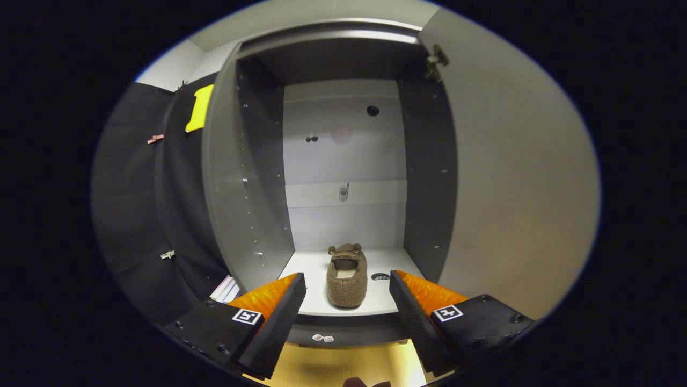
> The back wall at pixel x=343, y=145: less than 100cm from camera? Return JSON.
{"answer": true}
> The surface at x=313, y=110: less than 21cm from camera? Return JSON.
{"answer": false}
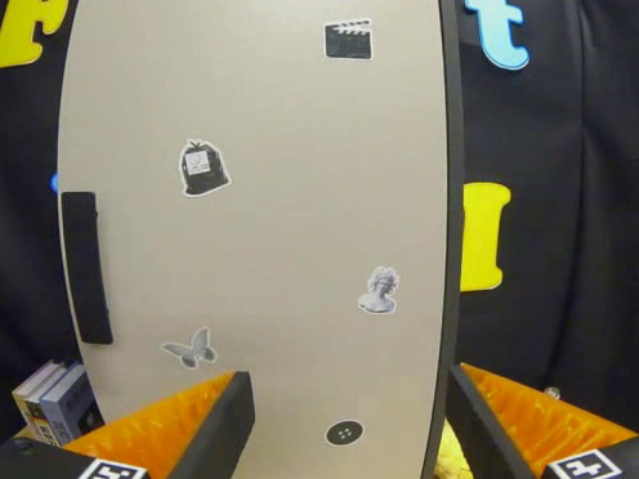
> The surface at x=600, y=14: less than 40cm from camera? Return JSON.
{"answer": false}
> The black handle at pixel x=86, y=267: less than 70cm from camera? Return JSON.
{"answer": true}
